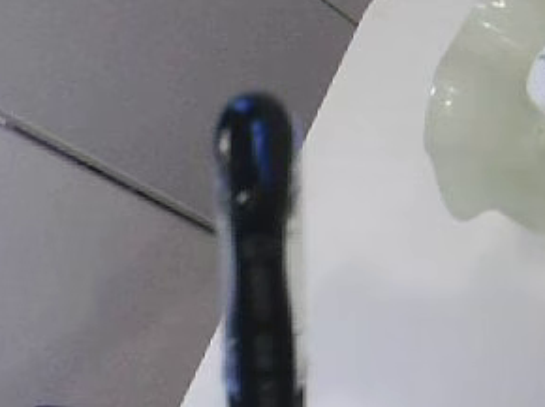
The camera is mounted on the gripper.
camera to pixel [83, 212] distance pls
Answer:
51.1 inches
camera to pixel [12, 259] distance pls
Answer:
49.9 inches
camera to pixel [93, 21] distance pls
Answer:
50.5 inches
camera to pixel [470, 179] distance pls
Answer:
21.1 inches
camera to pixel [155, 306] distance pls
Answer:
54.1 inches
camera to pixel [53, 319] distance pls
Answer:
51.6 inches
